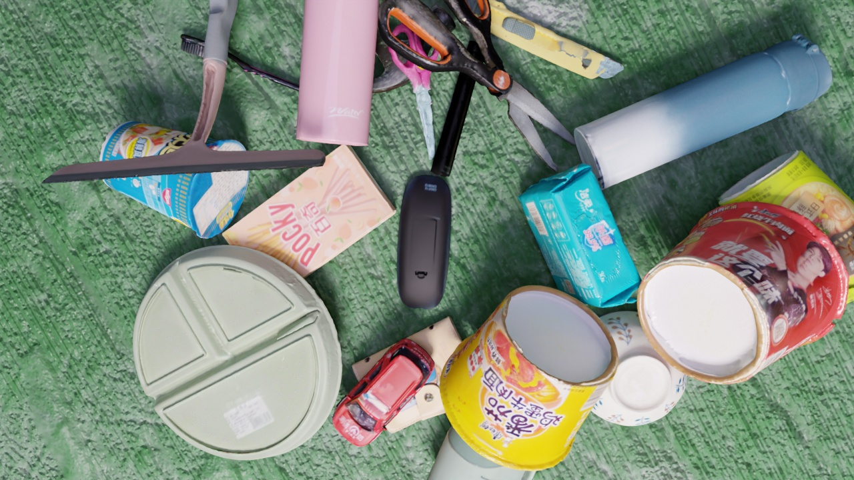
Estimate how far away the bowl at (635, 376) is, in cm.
59.1
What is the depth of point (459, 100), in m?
0.584
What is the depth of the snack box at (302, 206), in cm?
61.4
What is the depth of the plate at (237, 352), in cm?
61.7
